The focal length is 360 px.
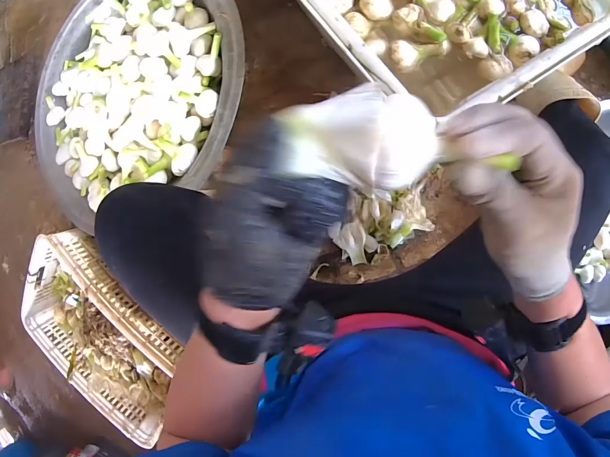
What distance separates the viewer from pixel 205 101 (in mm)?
696

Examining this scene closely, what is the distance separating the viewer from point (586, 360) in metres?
0.226

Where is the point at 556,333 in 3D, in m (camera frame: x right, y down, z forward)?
(0.195, 0.089, 0.224)

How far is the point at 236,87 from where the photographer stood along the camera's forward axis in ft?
2.123

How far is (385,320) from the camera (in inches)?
14.54

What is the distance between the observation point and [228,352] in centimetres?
25.6

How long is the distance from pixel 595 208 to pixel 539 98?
31.2 cm

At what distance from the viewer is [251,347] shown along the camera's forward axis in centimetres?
25.6

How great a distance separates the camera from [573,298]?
0.710 ft

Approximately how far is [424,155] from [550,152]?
0.075 m

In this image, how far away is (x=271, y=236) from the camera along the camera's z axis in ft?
0.679

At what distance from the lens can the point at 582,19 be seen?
0.411m

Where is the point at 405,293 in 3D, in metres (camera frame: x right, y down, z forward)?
(0.123, 0.082, 0.426)

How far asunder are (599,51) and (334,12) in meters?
0.765

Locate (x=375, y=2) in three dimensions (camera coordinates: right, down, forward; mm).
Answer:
(94, -352, 466)
